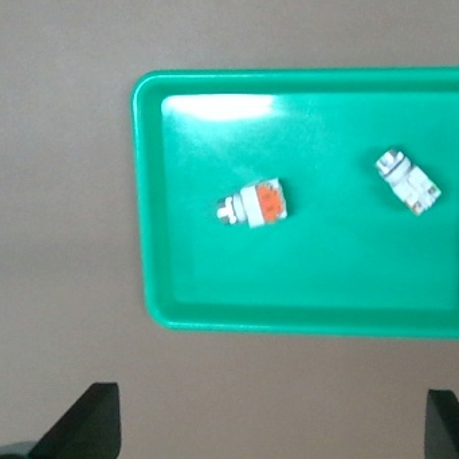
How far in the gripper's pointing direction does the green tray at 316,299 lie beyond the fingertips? Measured along the approach axis, the fingertips are short of the green tray at 316,299 by 36.1cm.
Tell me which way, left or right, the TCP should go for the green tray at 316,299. Relative to the end effector, the green tray at 316,299 falls on the right.
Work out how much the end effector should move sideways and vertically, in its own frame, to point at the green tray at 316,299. The sideways and vertical offset from the gripper's axis to the green tray at 316,299 is 2.0cm to the right and 4.7cm down.
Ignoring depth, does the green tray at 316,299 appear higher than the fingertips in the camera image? Yes.
